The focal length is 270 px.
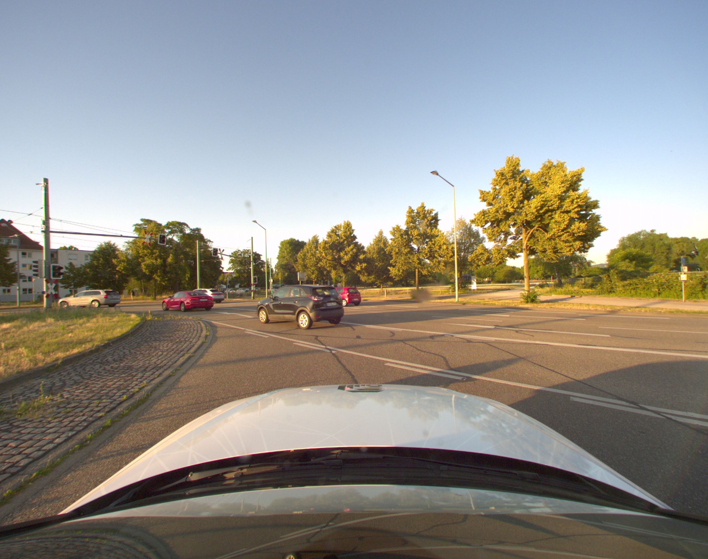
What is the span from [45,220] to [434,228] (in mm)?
28877

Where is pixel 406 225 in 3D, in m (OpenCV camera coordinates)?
(4.91, -4.99, 25.52)

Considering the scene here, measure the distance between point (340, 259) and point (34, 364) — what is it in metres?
28.6

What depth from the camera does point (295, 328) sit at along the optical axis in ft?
32.2

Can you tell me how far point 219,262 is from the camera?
6043 centimetres

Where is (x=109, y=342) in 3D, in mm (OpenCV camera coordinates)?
(-6030, 1535, 6771)

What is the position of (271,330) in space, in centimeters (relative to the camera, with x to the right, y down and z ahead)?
(-280, 174, 927)

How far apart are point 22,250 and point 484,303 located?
93867mm

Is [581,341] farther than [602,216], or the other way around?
[602,216]

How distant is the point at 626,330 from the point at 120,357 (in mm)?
13848

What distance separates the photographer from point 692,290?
1918cm

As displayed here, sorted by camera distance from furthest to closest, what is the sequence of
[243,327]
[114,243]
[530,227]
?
1. [114,243]
2. [530,227]
3. [243,327]

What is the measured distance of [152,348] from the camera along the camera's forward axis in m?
6.50

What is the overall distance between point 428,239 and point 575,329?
17667mm

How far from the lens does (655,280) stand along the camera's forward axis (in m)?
21.1

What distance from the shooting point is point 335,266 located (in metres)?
33.3

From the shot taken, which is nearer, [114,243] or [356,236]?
[356,236]

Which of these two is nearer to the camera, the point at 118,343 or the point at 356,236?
the point at 118,343

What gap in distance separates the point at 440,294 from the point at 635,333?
24.1 metres

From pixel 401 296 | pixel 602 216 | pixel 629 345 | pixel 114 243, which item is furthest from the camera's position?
pixel 114 243

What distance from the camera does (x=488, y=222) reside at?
20.8m

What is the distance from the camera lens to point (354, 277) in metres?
77.6

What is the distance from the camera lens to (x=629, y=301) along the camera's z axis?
1749 centimetres
